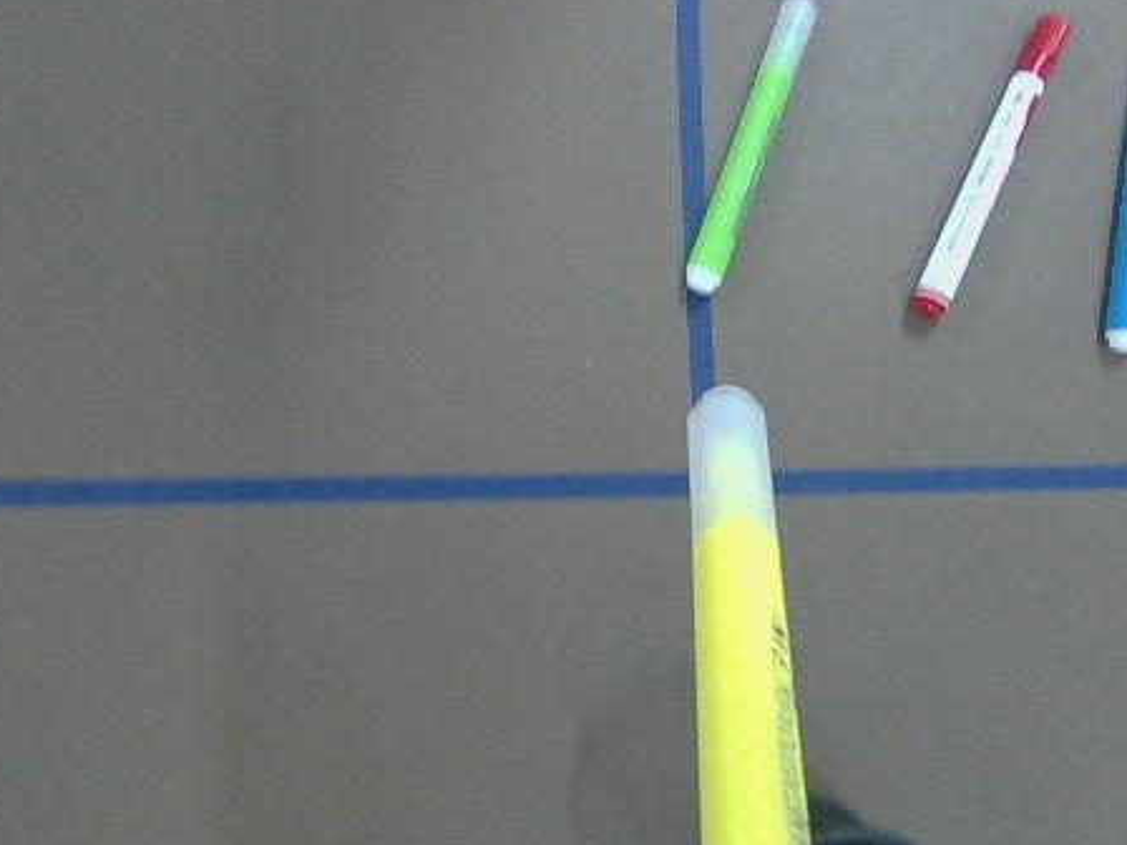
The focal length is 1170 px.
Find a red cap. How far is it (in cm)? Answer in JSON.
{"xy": [1047, 41], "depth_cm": 50.8}
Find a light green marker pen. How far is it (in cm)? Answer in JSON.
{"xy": [773, 81], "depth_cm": 49.7}
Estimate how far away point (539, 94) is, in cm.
49.6
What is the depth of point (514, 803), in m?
0.449
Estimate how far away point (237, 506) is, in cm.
45.8
